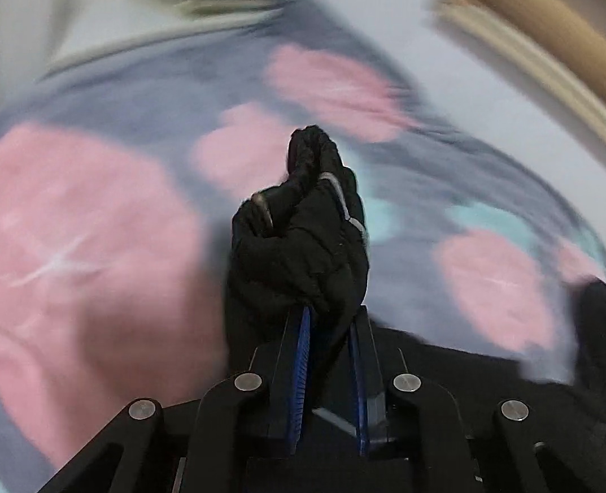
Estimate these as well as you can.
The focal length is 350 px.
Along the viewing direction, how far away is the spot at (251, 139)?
42.2 cm
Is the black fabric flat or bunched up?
Bunched up
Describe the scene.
A gripper with two dark fingers, lined with blue on their inner sides, is at a piece of black fabric. Behind it is a blurry grey-blue cloth with large pink flowers and some pale teal patches. More dark material lies at the lower right.
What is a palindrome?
It is a word or phrase that reads the same forwards and backwards, such as "level".
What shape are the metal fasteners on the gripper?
They are round.
